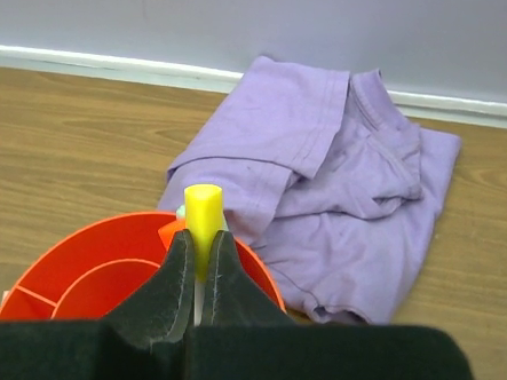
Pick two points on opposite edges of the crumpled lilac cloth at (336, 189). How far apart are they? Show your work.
Real size ≈ 21.4 cm
Edges: (220, 104), (425, 255)
Size in pixels = sqrt((425 - 220)^2 + (255 - 104)^2) = 255 px
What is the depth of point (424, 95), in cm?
43.4
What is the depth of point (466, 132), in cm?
40.0
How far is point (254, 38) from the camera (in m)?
0.448
